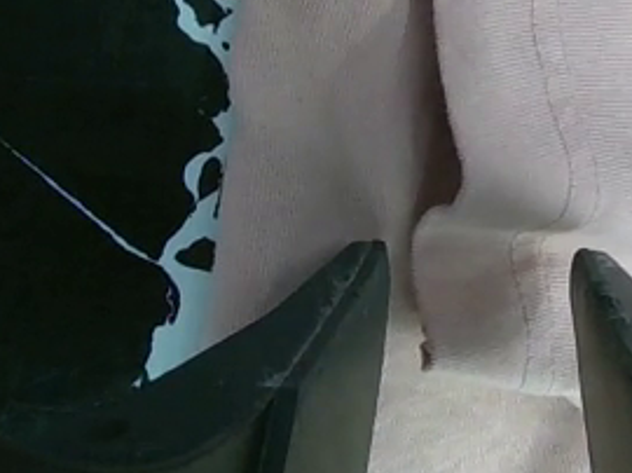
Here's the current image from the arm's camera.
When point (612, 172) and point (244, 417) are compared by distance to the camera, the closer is point (244, 417).
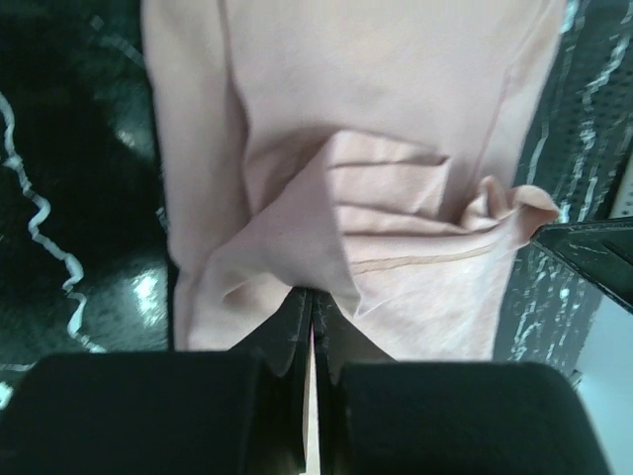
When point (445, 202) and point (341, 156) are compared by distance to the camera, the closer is point (341, 156).
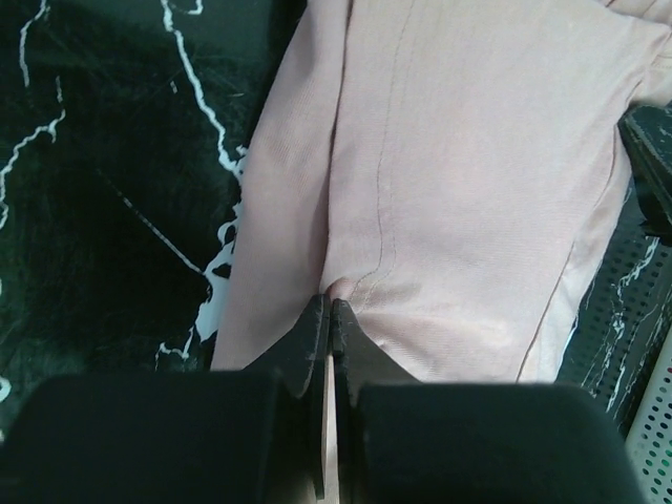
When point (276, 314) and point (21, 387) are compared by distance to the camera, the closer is point (21, 387).
